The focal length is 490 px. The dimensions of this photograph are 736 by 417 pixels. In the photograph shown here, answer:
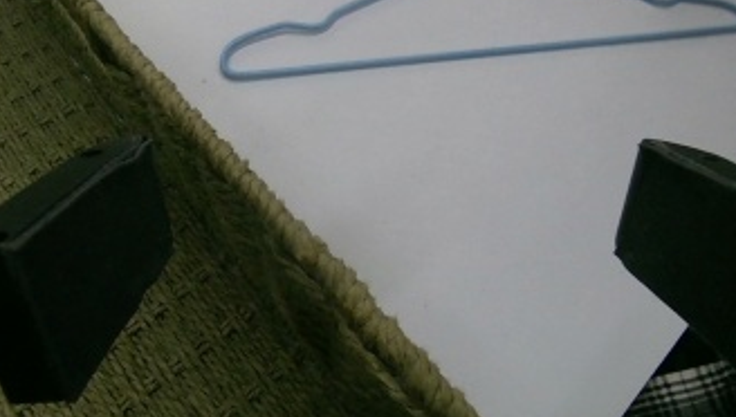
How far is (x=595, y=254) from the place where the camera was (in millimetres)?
250

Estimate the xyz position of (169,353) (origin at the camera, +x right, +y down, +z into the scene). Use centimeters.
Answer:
(-8.0, 5.9, 19.7)

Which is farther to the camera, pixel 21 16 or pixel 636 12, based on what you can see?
pixel 636 12

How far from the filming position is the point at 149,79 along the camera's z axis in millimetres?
124

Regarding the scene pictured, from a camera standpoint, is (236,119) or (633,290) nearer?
(633,290)

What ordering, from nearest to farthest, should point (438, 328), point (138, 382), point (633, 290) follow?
point (138, 382), point (438, 328), point (633, 290)

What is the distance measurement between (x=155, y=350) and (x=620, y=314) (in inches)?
8.27

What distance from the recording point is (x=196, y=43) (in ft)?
0.963

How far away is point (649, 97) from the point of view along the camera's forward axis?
1.042 feet

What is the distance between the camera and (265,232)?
0.110 metres

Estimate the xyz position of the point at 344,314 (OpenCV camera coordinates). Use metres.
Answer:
(-0.005, 0.021, 0.097)

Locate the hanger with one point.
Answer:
[429, 52]

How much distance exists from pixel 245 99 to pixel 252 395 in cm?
16.1

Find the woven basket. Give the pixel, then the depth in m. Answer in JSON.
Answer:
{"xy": [227, 382], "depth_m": 0.194}

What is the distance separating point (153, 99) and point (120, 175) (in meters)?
0.056

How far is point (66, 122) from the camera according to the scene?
0.251 metres

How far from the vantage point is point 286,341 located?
204 mm

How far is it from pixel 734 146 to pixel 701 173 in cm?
29.1

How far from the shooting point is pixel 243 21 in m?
0.309
